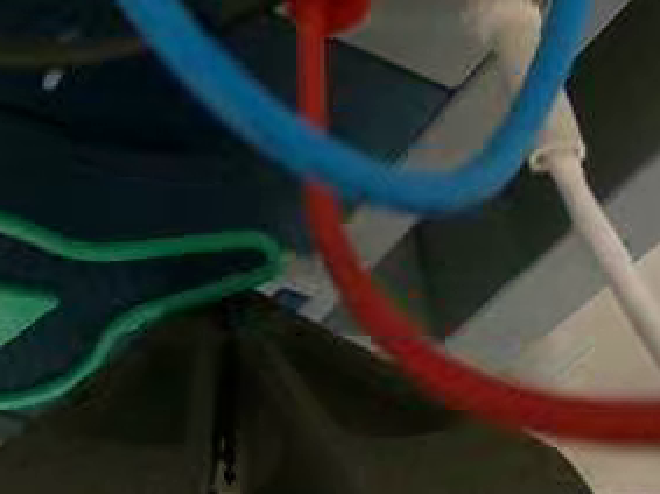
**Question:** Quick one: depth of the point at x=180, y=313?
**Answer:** 13 cm

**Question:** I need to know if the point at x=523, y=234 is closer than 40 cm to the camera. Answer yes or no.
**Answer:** yes

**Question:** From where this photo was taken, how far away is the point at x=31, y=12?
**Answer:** 12 cm

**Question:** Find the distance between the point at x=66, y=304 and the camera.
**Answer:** 13 cm

